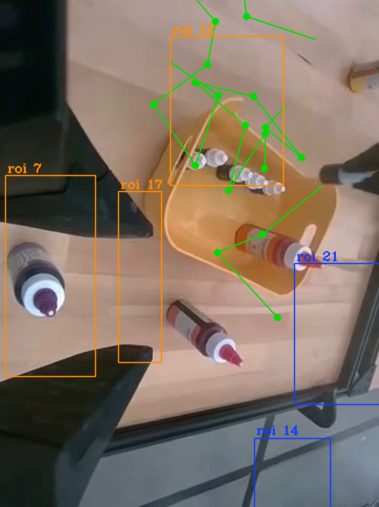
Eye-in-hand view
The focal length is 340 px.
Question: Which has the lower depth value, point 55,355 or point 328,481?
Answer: Point 55,355

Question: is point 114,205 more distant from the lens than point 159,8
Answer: No

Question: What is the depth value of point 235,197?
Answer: Approximately 41.1 cm

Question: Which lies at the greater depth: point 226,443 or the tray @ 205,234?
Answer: Point 226,443

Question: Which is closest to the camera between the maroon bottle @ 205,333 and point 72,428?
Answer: Point 72,428

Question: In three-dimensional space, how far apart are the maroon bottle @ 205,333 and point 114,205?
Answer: Approximately 29.2 cm

